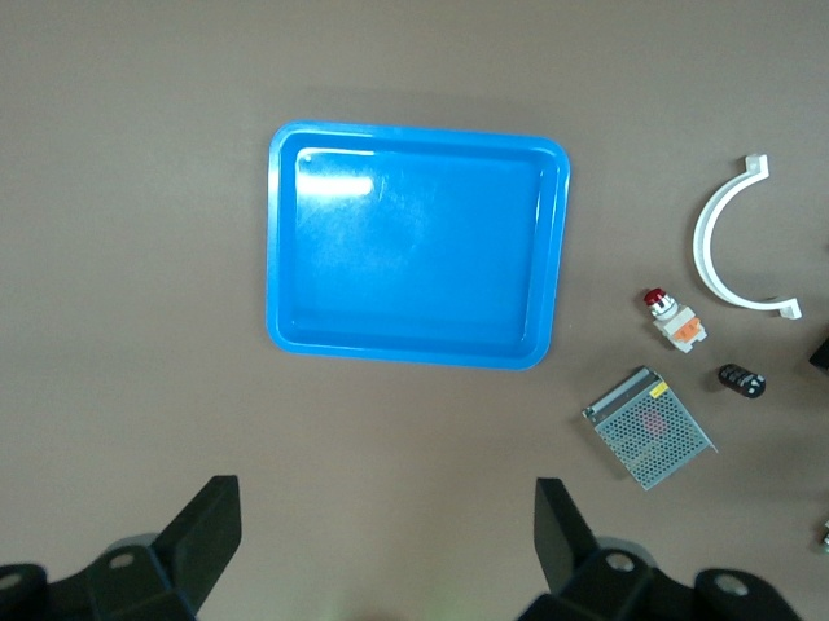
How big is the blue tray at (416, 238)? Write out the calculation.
True size: about 33.3 cm
Edges: (267, 234), (558, 255)
Size in the image = sqrt((558 - 267)^2 + (255 - 234)^2) = 292 px
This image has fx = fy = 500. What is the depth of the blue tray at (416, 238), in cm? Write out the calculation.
Distance = focal length * true size / size in the image = 500 * 33.3 / 292 = 57.0 cm
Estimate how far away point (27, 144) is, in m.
0.580
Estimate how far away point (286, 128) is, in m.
0.548
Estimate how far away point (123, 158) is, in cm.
58.2
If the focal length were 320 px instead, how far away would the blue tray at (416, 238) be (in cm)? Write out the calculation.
Distance = focal length * true size / size in the image = 320 * 33.3 / 292 = 36.5 cm
